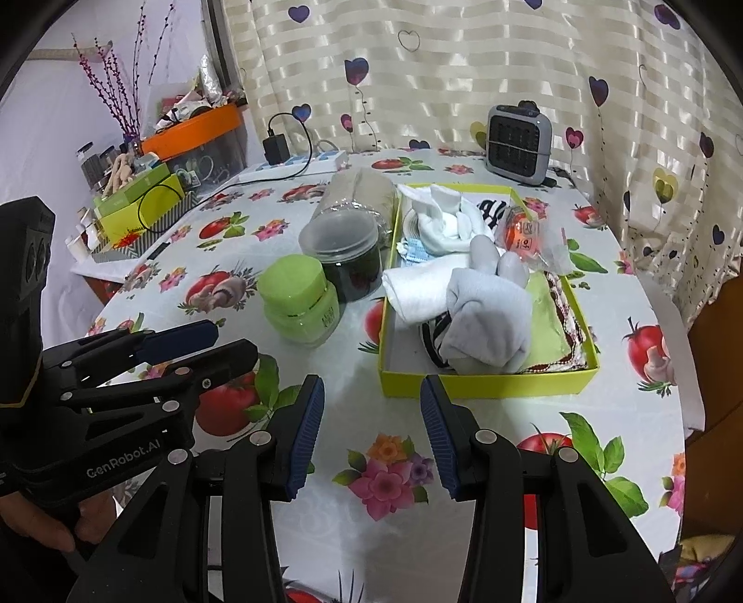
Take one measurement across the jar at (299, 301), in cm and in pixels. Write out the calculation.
Actual size: about 7.5 cm
Edges: (276, 261), (323, 342)
Apparent size = sqrt((323 - 276)^2 + (342 - 261)^2) = 94 px
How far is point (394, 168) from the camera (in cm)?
49.6
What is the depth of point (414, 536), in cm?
12.6
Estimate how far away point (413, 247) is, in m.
0.251
